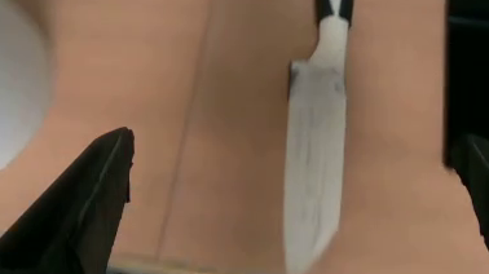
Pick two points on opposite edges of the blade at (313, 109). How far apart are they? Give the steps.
Physical size ≈ 4.6 cm
Edges: (288, 108), (345, 111)
Apparent size = sqrt((345 - 288)^2 + (111 - 108)^2) = 57 px
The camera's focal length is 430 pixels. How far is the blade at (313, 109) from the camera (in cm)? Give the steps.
Distance = focal length * physical size / apparent size = 430 * 4.6 / 57 = 34.7 cm
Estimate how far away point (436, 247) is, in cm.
32.2
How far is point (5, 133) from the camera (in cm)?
31.7
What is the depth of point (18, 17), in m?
0.330
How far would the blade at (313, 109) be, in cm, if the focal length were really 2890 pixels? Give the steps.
Distance = focal length * physical size / apparent size = 2890 * 4.6 / 57 = 233.2 cm
